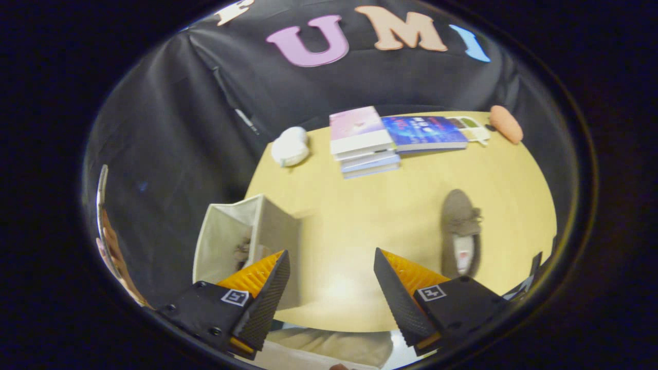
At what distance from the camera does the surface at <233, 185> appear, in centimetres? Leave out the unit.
69.0

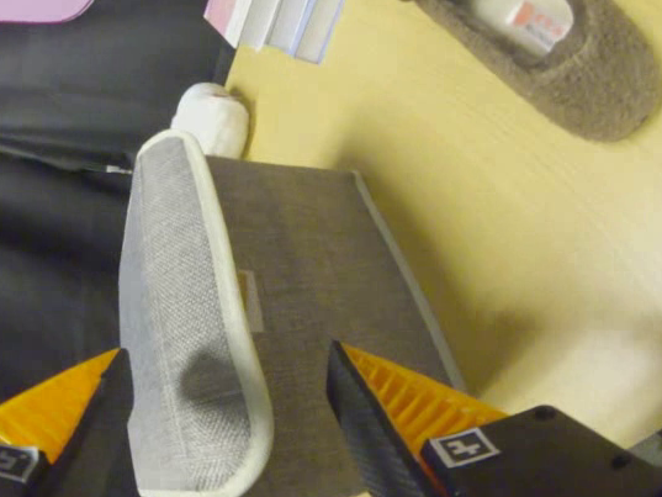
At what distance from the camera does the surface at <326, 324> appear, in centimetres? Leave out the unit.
21.4

